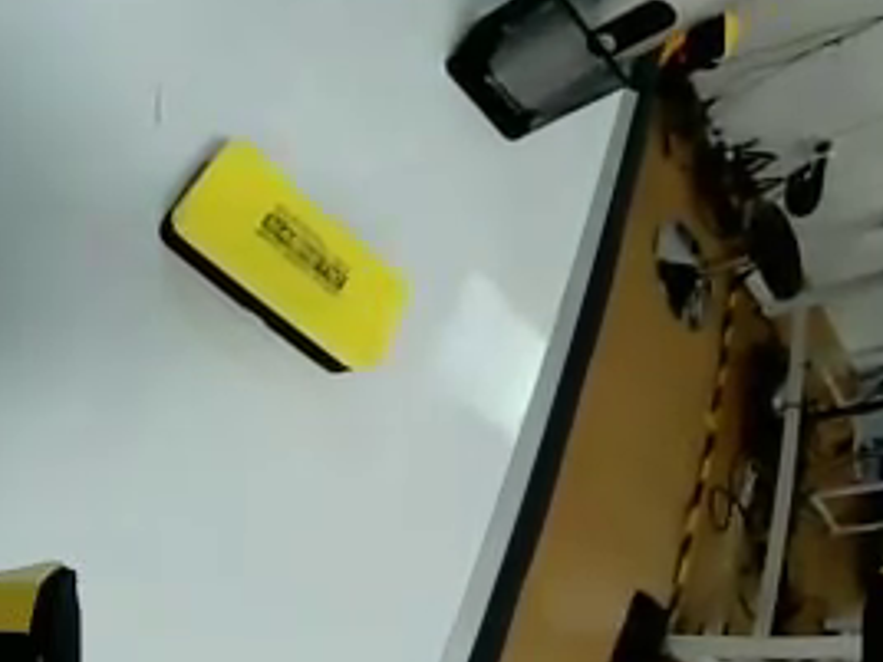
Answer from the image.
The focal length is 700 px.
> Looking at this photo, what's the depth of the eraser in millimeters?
289
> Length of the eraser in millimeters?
116
